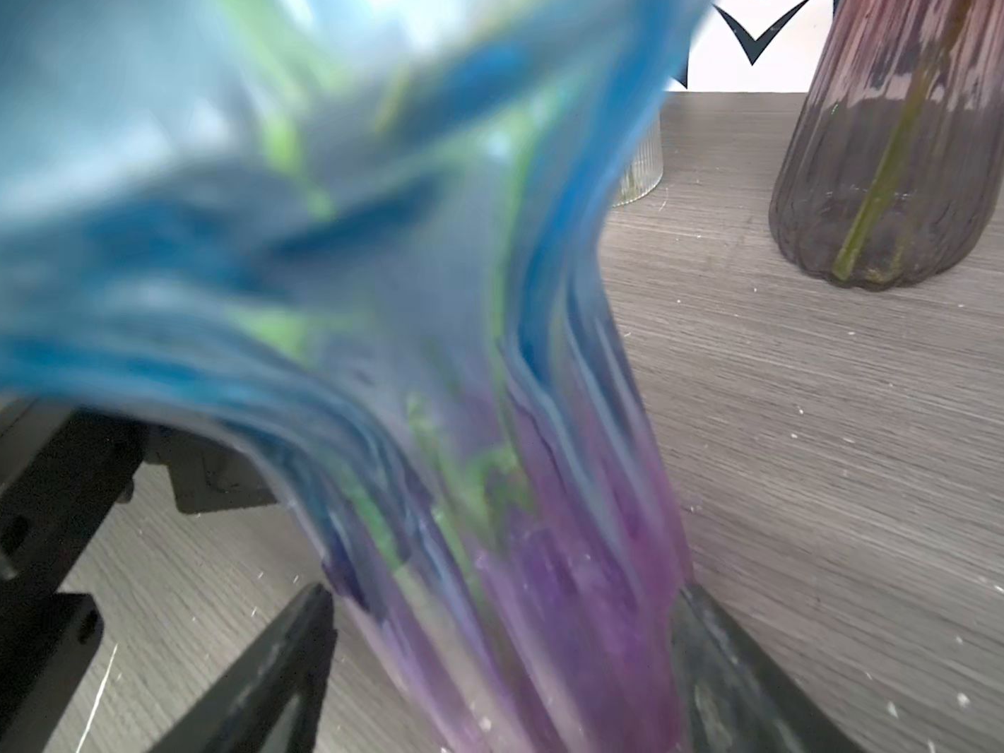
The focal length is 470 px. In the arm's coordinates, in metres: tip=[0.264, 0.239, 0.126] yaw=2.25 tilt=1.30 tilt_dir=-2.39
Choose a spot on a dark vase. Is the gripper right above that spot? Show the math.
Dark vase: pixel (898, 150)
Going straight down, the gripper lands at: (592, 724)
Error right in the image ≈ 0.179 m
Error up in the image ≈ 0.181 m
Image right, in the arm's axes = (cos(yaw), sin(yaw)) = (cos(2.25), sin(2.25)) = (-0.628, 0.778)
Image up, in the arm's axes = (-sin(yaw), cos(yaw)) = (-0.778, -0.628)
Move = error right · image right + error up · image up = 0.179 · (-0.628, 0.778) + 0.181 · (-0.778, -0.628) = (-0.253, 0.026) m
Target = tip + move = (0.264, 0.239) + (-0.253, 0.026) = (0.011, 0.265) m
Length of the move = √((-0.253)² + 0.026²) = 0.254 m
Lined up (within 0.02 m)? 0.254 ≥ 0.02, so no
